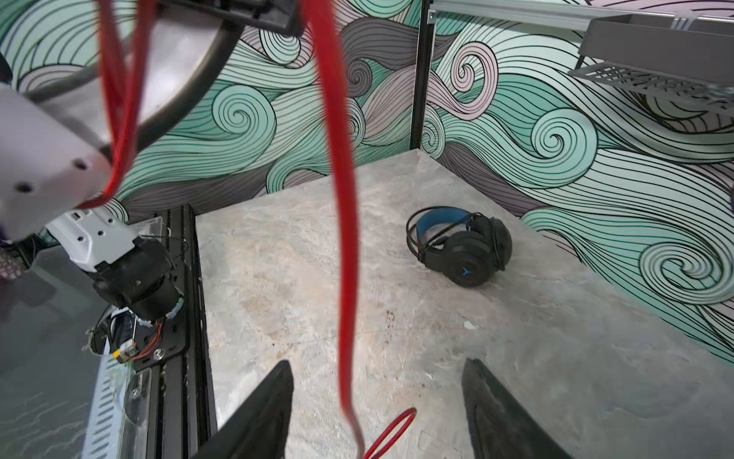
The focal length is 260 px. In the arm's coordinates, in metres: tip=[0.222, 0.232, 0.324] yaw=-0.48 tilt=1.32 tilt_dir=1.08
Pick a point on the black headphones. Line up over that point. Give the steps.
Black headphones: at (475, 254)
Where the gripper would land: below the image
Error right in the image ≈ 0.183 m
Error up in the image ≈ 0.272 m
Image right, in the arm's axes = (cos(yaw), sin(yaw)) = (cos(-0.48), sin(-0.48)) = (0.887, -0.462)
Image up, in the arm's axes = (-sin(yaw), cos(yaw)) = (0.462, 0.887)
Move = error right · image right + error up · image up = 0.183 · (0.887, -0.462) + 0.272 · (0.462, 0.887) = (0.288, 0.157) m
New position = tip + move = (0.222, 0.232) + (0.288, 0.157) = (0.510, 0.389) m
Distance to move = √(0.288² + 0.157²) = 0.328 m
Lined up to begin with (within 0.02 m)? 0.328 ≥ 0.02, so no
